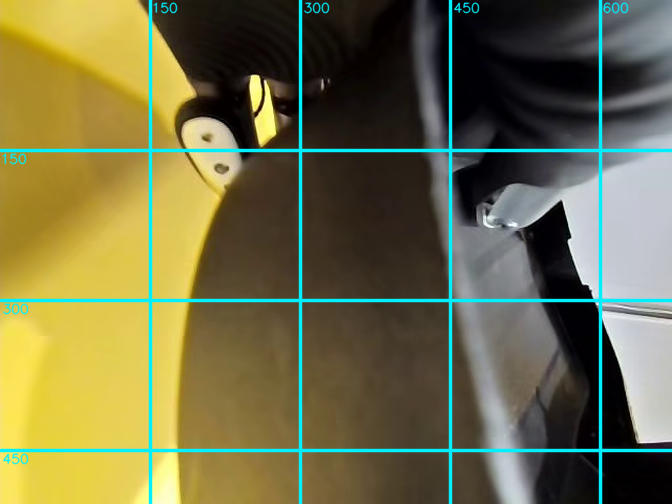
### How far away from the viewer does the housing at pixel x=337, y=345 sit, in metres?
about 0.052 metres

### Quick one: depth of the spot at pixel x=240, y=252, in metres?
about 0.071 metres

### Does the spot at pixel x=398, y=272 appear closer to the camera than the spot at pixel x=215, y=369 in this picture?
yes

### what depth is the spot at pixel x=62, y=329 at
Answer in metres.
about 0.146 metres

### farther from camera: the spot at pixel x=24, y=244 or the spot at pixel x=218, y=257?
the spot at pixel x=24, y=244

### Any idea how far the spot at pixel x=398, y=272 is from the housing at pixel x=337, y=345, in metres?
about 0.016 metres

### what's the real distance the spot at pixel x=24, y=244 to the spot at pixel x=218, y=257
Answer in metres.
about 0.128 metres

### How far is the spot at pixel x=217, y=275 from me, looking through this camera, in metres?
about 0.073 metres

